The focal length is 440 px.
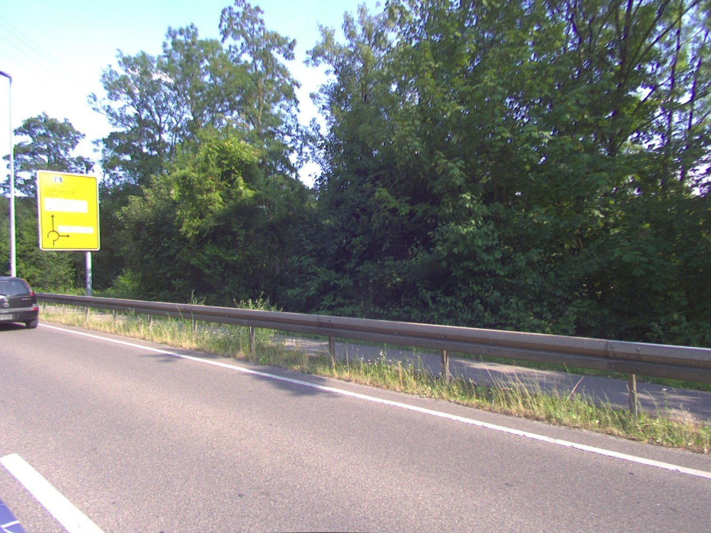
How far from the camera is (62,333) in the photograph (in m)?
9.62

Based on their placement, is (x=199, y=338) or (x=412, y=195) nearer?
(x=199, y=338)

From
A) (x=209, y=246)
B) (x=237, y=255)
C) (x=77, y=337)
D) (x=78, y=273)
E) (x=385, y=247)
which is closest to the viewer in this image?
(x=77, y=337)

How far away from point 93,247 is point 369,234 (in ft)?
49.7

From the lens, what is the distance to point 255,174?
14.9 metres

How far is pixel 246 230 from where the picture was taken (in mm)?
13814

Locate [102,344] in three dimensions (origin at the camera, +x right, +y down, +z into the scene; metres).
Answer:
(-5.30, 1.60, 8.97)

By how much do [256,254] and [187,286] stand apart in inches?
123

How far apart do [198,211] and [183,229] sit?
1.55 metres

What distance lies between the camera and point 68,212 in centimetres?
1919

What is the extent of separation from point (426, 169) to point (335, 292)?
163 inches

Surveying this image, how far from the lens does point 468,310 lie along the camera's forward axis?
9.12 metres

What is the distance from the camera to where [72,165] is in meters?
40.0

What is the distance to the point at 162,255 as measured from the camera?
17542 mm

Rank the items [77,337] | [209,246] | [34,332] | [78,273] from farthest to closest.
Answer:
[78,273], [209,246], [77,337], [34,332]

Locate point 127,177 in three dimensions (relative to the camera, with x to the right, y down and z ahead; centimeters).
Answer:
(-1617, -609, 3037)

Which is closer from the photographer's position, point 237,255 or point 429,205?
point 429,205

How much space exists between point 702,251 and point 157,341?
10.3m

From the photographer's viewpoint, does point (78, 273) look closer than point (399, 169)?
No

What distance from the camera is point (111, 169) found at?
34139mm

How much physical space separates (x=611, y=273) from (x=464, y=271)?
8.85ft

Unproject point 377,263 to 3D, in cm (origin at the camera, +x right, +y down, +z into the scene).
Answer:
(57, -8, 1145)

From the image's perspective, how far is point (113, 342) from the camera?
941cm
